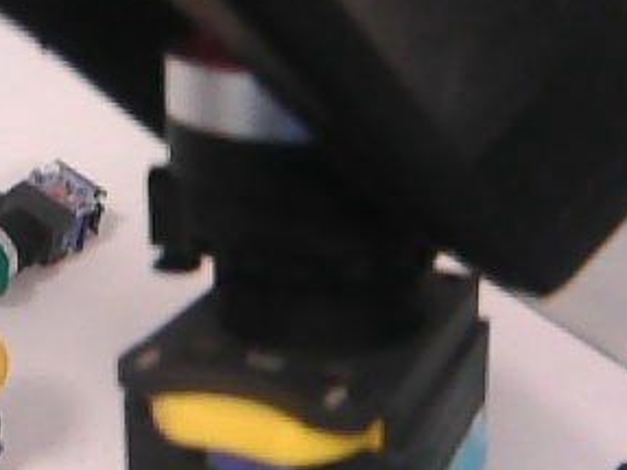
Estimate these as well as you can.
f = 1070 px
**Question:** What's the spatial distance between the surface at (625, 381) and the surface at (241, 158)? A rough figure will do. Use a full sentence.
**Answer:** The real-world distance between the surface at (625, 381) and the surface at (241, 158) is approximately 52 cm.

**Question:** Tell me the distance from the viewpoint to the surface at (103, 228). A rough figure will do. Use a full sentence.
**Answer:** In camera coordinates, the surface at (103, 228) has a depth of 55 cm.

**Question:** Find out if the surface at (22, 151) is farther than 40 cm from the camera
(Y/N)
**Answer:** Y

